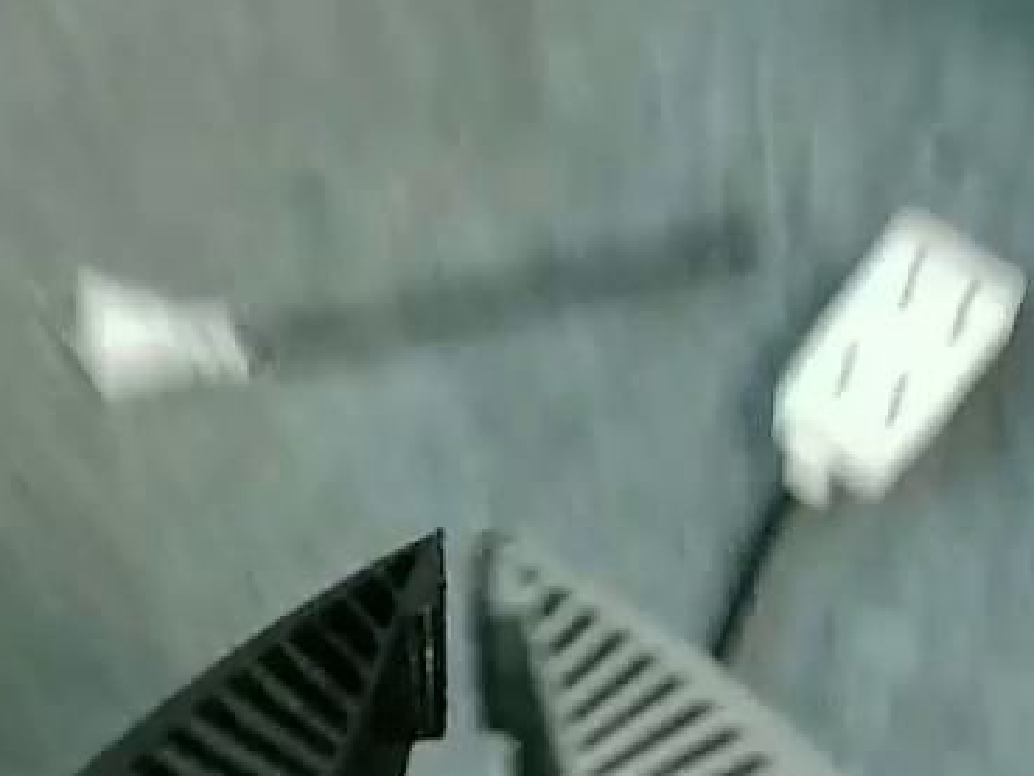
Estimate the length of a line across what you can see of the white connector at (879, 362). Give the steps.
Actual size ≈ 3.1 cm
Edges: (822, 320), (948, 413)
Size in pixels = sqrt((948 - 822)^2 + (413 - 320)^2) = 157 px
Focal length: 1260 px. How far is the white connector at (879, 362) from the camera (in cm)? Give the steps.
Depth = focal length * actual size / size in pixels = 1260 * 3.1 / 157 = 24.9 cm
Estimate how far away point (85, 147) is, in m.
0.341
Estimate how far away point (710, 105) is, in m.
0.289
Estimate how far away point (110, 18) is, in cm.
34.0
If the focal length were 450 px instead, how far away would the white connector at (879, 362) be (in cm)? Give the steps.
Depth = focal length * actual size / size in pixels = 450 * 3.1 / 157 = 8.9 cm
